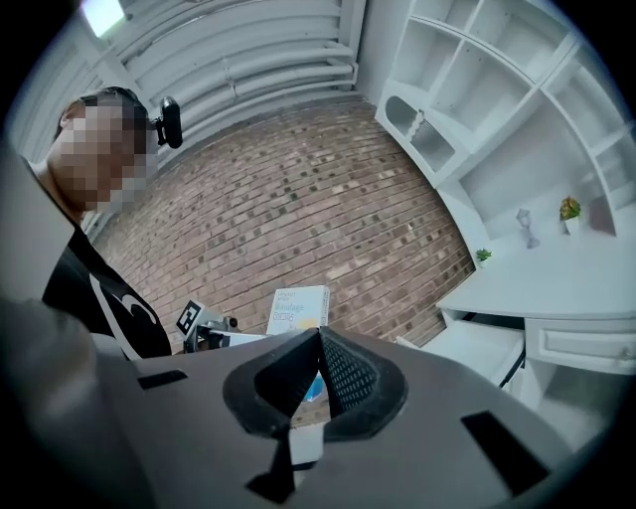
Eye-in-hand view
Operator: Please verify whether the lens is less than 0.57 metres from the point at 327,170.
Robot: Nope
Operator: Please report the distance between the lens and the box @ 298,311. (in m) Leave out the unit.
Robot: 0.193
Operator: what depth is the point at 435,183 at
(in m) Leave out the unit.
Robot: 0.653
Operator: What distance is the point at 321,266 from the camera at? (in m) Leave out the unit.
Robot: 0.716
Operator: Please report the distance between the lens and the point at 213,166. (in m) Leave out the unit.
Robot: 0.854
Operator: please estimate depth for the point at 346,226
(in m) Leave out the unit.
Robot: 0.759
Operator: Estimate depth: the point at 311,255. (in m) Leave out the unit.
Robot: 0.726
